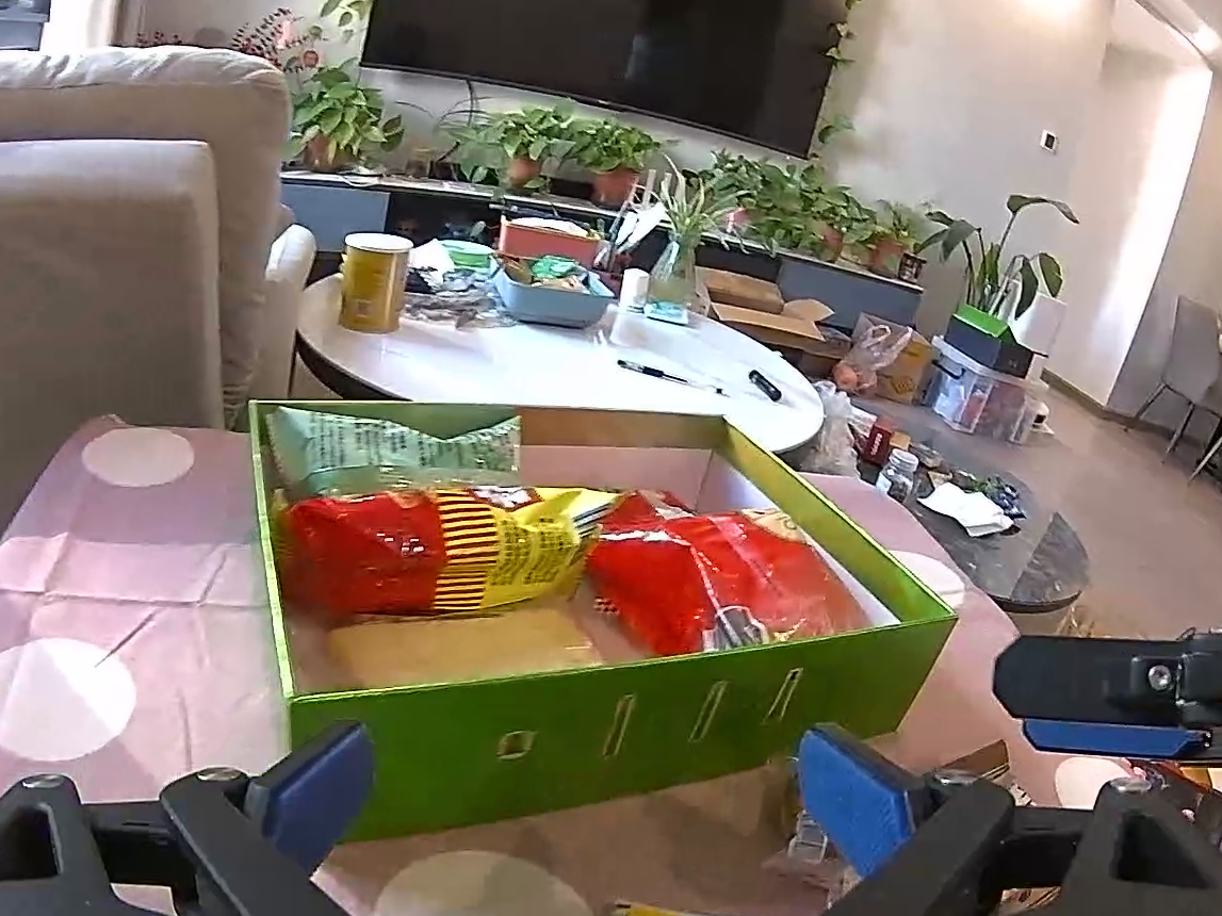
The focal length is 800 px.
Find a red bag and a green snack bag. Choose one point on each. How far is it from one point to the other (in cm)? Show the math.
Red bag: at (721, 582), depth ≈ 32.6 cm
Green snack bag: at (391, 448), depth ≈ 36.2 cm
Difference in the image plane ≈ 15.8 cm
Depth difference = 36.2 - 32.6 = 3.6 cm
Total distance = √(difference in the image plane² + depth difference²) = √(15.8² + 3.6²) = 16.2 cm
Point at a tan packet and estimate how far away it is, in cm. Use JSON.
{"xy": [455, 645], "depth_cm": 30.6}
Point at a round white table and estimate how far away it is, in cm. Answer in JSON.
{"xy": [561, 369], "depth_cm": 98.5}
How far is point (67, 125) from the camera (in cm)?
42.5
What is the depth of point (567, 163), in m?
2.36
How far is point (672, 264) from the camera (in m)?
1.32
